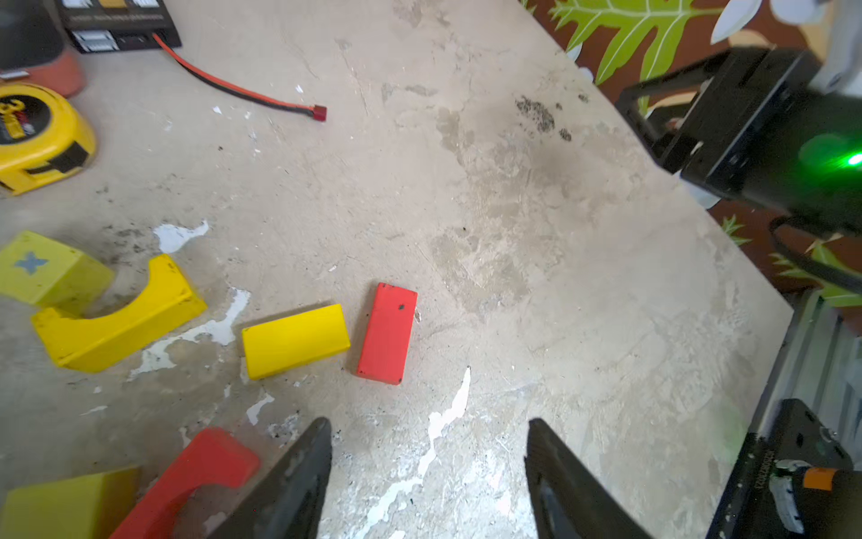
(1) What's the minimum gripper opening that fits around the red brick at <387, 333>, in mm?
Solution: 30 mm.
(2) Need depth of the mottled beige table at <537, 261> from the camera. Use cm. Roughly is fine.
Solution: 29 cm.
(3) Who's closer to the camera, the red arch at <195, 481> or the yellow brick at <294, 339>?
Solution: The red arch.
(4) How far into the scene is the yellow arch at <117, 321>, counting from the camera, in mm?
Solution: 150 mm.
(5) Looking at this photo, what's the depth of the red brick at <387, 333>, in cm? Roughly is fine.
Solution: 20 cm.
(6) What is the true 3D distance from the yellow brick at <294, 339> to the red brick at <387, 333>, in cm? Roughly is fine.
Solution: 6 cm.
